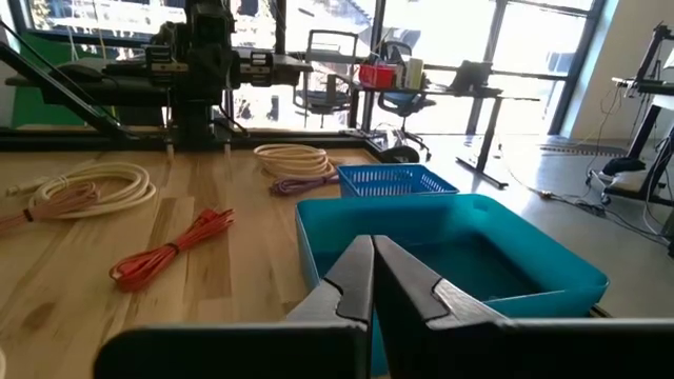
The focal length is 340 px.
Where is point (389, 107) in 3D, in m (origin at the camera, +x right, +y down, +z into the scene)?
(0.415, -0.743, 3.152)

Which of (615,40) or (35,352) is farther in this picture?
(615,40)

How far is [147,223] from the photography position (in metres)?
0.422

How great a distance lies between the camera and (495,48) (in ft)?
13.800

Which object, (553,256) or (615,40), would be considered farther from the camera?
(615,40)

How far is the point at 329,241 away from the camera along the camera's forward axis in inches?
14.76

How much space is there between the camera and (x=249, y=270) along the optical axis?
0.360 m

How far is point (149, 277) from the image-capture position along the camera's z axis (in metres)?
0.326

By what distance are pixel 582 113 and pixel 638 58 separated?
91.0 centimetres

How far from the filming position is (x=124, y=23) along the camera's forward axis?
9.821 ft

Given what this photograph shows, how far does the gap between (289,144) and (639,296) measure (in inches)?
82.30

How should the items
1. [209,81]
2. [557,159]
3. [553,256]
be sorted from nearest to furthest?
[553,256] < [209,81] < [557,159]

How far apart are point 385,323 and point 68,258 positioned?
394 millimetres

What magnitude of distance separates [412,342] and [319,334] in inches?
1.52

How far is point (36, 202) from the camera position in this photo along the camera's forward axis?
424 millimetres

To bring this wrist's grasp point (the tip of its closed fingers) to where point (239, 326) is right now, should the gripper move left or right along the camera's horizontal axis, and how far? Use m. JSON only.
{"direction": "left", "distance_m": 0.021}

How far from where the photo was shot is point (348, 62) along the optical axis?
3.524 meters

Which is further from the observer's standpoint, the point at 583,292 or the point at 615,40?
the point at 615,40

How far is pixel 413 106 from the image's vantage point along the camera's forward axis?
120.40 inches

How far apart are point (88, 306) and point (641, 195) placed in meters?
3.739

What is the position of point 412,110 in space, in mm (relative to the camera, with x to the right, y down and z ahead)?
(614, -707, 3078)

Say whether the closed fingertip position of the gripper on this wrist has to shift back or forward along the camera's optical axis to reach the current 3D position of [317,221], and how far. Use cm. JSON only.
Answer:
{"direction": "forward", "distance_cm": 25.2}

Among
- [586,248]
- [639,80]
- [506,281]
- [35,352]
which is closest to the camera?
[35,352]

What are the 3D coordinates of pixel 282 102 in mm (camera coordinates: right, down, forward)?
(-611, -857, 3410)

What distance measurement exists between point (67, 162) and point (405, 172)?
1.859 feet

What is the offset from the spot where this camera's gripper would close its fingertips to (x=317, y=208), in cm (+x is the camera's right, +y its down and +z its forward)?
(-3.8, 0.3, 24.7)

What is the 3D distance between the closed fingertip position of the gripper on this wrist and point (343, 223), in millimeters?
262
